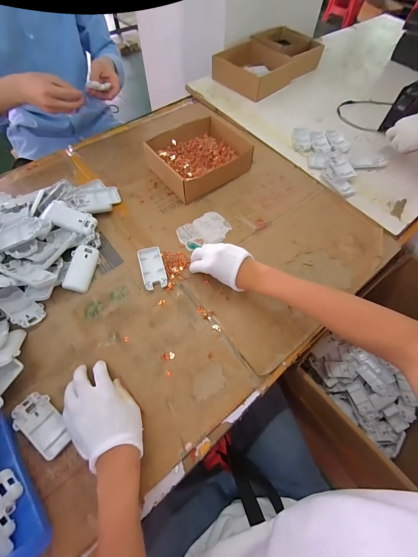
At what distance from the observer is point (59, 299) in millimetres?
482

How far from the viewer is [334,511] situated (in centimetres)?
29.3

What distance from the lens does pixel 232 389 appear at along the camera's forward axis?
42.7 centimetres

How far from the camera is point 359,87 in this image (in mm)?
848

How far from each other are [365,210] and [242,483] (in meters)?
0.634

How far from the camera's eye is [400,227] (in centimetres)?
59.2

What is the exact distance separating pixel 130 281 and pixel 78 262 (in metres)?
0.103

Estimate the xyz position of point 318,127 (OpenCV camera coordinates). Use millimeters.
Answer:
(309, -428, 733)

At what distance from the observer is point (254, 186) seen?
636 mm

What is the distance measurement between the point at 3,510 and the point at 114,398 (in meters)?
0.168

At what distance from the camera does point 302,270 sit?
0.548 metres

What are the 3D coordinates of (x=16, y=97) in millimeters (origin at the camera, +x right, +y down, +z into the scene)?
(-424, -398, 569)

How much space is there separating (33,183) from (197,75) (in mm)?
765

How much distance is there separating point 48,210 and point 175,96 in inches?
35.99

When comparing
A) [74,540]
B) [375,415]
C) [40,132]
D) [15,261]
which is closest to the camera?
[74,540]

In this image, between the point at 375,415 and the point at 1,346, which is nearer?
the point at 1,346

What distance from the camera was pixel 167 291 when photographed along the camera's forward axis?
50.0 cm

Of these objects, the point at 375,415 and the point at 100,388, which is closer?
the point at 100,388

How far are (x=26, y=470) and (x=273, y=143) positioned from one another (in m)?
0.855

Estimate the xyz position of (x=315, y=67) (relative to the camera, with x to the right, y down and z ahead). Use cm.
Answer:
(37.0, -73.4, 89.9)

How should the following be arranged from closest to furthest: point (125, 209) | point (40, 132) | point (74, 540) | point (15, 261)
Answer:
point (74, 540) < point (15, 261) < point (125, 209) < point (40, 132)

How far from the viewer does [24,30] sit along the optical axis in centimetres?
66.3

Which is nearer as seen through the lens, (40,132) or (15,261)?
(15,261)
